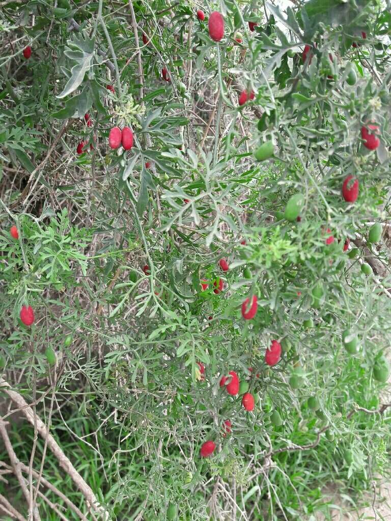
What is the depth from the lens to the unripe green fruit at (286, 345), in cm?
75.7
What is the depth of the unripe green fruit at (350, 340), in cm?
67.3
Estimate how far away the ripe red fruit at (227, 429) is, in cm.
98.5
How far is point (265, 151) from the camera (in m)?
0.652
